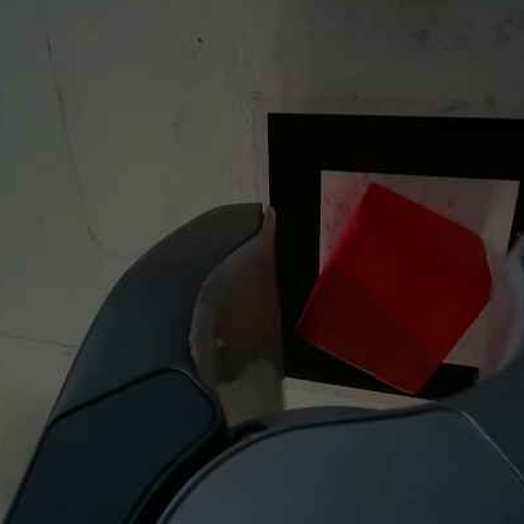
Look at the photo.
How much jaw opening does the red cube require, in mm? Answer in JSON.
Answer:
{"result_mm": 40}
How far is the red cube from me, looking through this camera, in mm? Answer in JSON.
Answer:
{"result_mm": 131}
